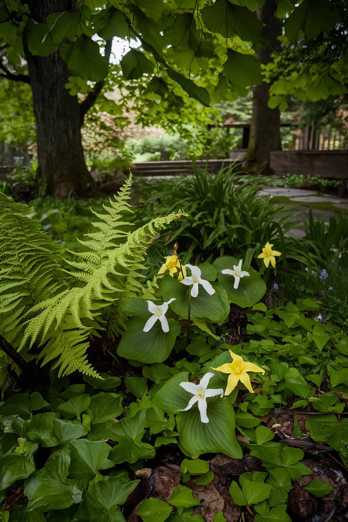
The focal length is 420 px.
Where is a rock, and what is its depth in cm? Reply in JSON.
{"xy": [234, 464], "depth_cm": 62.6}
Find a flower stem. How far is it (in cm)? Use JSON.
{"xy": [188, 318], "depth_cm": 79.2}
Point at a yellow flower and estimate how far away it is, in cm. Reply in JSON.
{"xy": [238, 373], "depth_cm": 66.1}
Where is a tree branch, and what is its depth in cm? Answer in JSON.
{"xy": [95, 88], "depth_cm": 304.1}
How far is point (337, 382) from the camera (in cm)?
72.9
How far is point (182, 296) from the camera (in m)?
0.832
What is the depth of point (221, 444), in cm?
59.7
